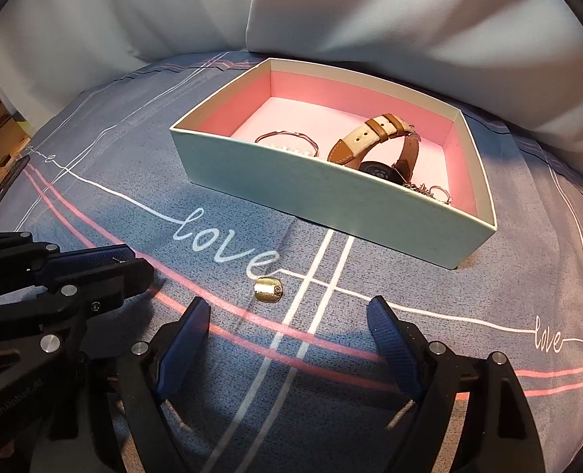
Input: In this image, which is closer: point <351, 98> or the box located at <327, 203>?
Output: The box located at <327, 203> is in front.
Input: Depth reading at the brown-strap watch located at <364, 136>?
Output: Depth: 124 mm.
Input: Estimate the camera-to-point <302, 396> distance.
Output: About 94 mm.
